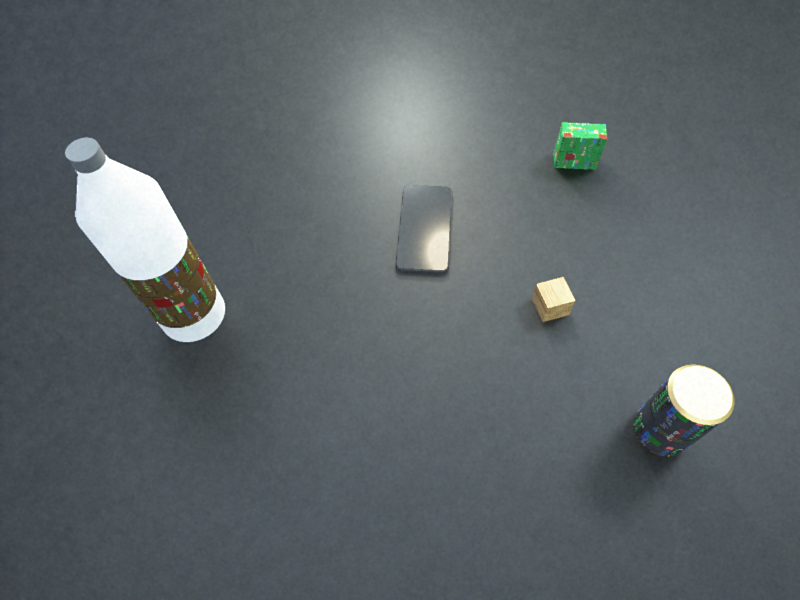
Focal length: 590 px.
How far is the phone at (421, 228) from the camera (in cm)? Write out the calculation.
Physical size: about 7.4 cm
Endpoints: (399, 227), (450, 230)
Size in pixels = sqrt((450 - 399)^2 + (230 - 227)^2) = 51 px
Distance from the camera = focal length * physical size / size in pixels = 590 * 7.4 / 51 = 85.6 cm
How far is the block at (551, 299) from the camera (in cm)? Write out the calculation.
Physical size: about 5.1 cm
Endpoints: (534, 304), (571, 294)
Size in pixels = sqrt((571 - 534)^2 + (304 - 294)^2) = 38 px
Distance from the camera = focal length * physical size / size in pixels = 590 * 5.1 / 38 = 79.2 cm
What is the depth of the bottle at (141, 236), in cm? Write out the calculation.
Physical size: about 8.7 cm
Endpoints: (109, 263), (173, 212)
Size in pixels = sqrt((173 - 109)^2 + (263 - 212)^2) = 82 px
Distance from the camera = focal length * physical size / size in pixels = 590 * 8.7 / 82 = 62.6 cm
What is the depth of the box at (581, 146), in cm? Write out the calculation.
Physical size: about 6.9 cm
Endpoints: (556, 145), (603, 147)
Size in pixels = sqrt((603 - 556)^2 + (147 - 145)^2) = 47 px
Distance from the camera = focal length * physical size / size in pixels = 590 * 6.9 / 47 = 86.6 cm
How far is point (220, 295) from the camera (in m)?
0.812
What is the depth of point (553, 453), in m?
0.705
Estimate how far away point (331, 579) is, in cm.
64.3
